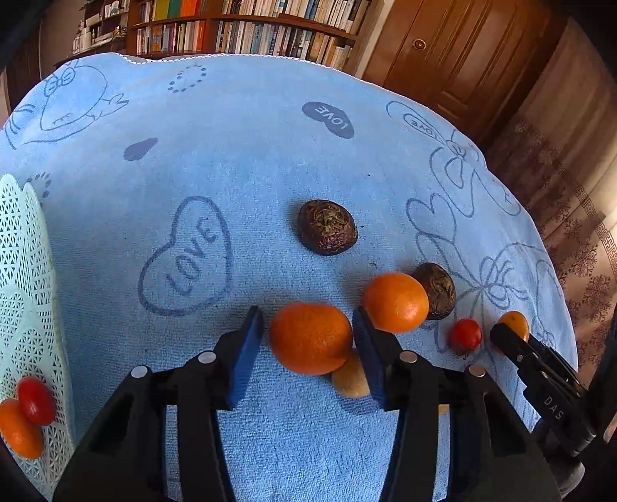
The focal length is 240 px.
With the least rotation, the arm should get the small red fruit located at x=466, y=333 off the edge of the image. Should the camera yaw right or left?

left

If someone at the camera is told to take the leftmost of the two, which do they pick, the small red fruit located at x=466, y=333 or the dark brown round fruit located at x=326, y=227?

the dark brown round fruit

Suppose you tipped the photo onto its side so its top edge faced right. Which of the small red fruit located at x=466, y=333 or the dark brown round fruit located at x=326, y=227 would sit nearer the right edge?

the dark brown round fruit

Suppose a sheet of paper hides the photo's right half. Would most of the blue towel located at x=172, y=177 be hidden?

no

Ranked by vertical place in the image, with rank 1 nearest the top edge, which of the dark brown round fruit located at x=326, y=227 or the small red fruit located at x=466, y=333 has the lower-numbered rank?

the dark brown round fruit

